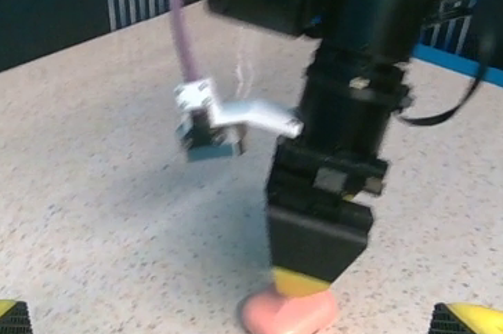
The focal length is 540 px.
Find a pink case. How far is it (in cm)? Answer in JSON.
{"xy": [290, 318], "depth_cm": 34.2}
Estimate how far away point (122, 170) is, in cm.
50.1
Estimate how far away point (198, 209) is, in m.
0.459
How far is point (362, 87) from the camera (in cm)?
30.0
